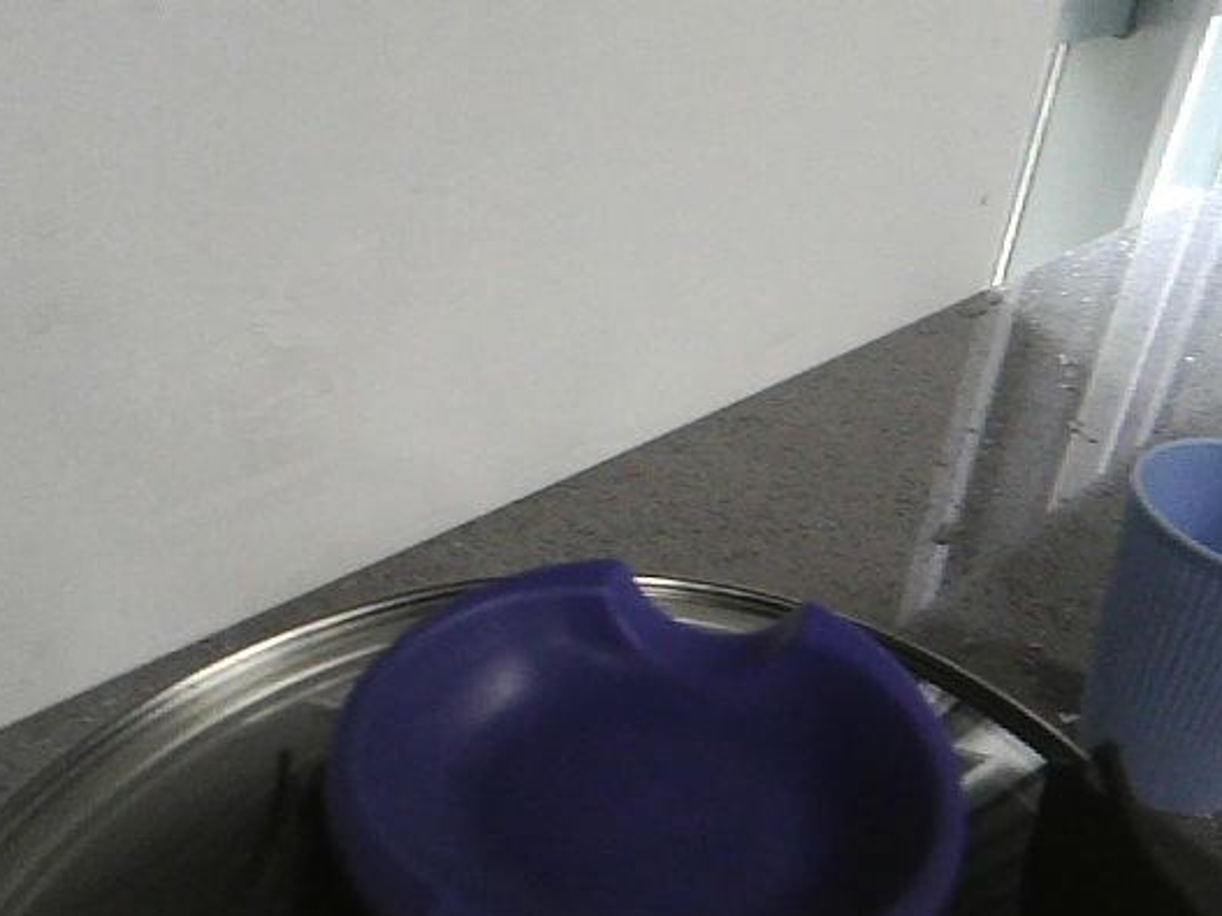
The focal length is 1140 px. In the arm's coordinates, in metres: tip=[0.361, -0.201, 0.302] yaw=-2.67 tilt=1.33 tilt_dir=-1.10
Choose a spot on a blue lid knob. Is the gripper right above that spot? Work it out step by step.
Blue lid knob: at (641, 810)
Where the gripper would land: (706, 835)
Offset right in the picture ≈ -0.007 m
Offset up in the picture ≈ -0.001 m
Picture right, in the arm's axes = (cos(yaw), sin(yaw)) = (cos(-2.67), sin(-2.67)) = (-0.891, -0.454)
Picture up, in the arm's axes = (-sin(yaw), cos(yaw)) = (0.454, -0.891)
Move = offset right * picture right + offset up * picture up = -0.007 * (-0.891, -0.454) + (-0.001) * (0.454, -0.891) = (0.006, 0.004) m
Goal = tip + move = (0.361, -0.201) + (0.006, 0.004) = (0.367, -0.197) m
Distance to move = sqrt(0.006^2 + 0.004^2) = 0.007 m
Lined up (within 0.02 m)? 0.007 < 0.02, so yes
